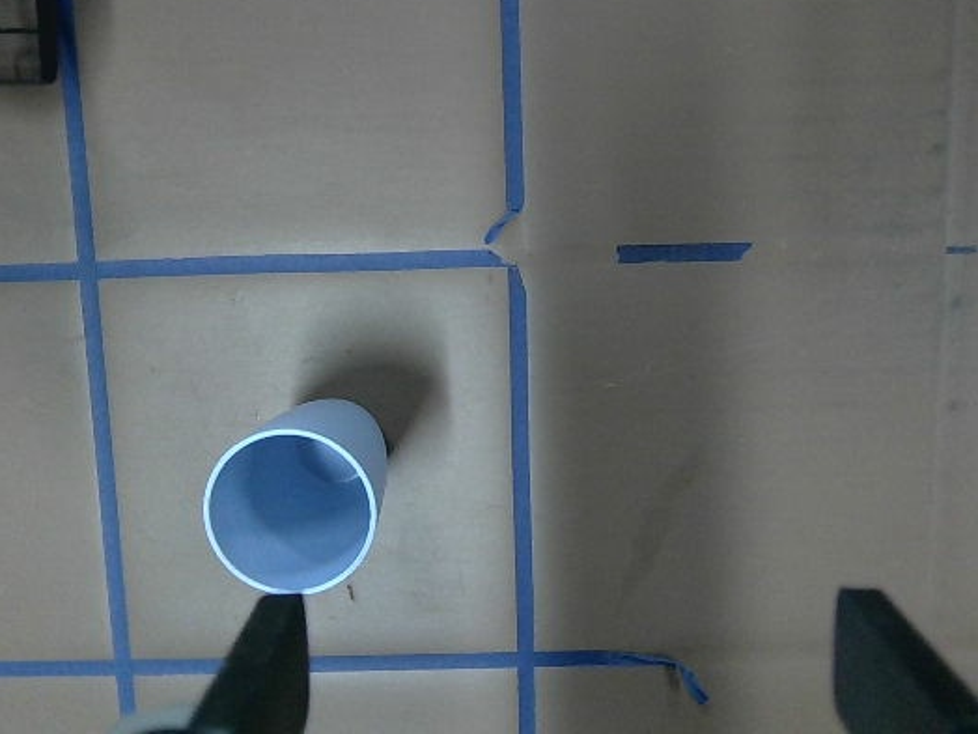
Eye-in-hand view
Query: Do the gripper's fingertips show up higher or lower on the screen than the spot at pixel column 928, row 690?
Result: higher
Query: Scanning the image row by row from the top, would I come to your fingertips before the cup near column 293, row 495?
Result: no
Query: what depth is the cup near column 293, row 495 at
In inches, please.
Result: 18.7
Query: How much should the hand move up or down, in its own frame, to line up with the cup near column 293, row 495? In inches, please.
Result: down 3.5
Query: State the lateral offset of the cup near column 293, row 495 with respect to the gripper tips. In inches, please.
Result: left 5.1
